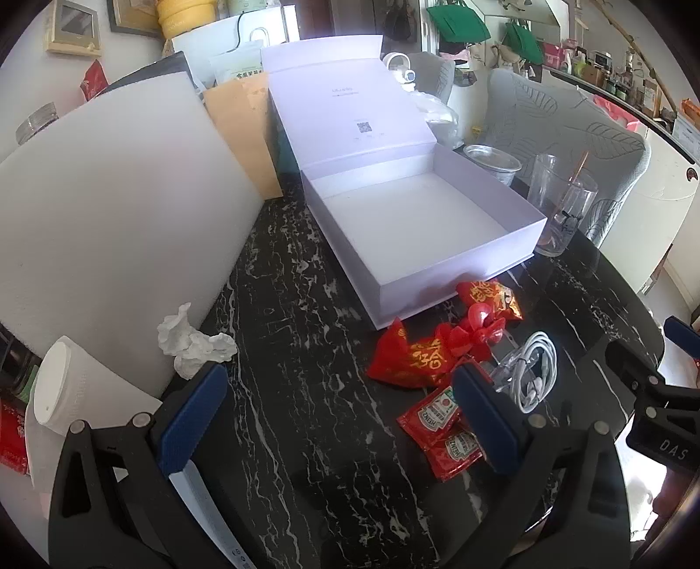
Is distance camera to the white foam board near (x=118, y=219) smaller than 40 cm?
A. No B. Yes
B. Yes
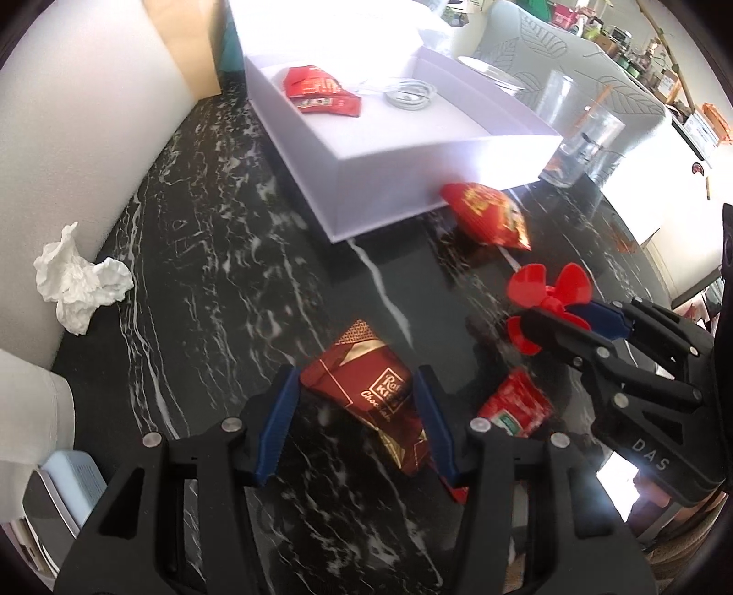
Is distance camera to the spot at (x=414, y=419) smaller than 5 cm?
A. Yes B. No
B. No
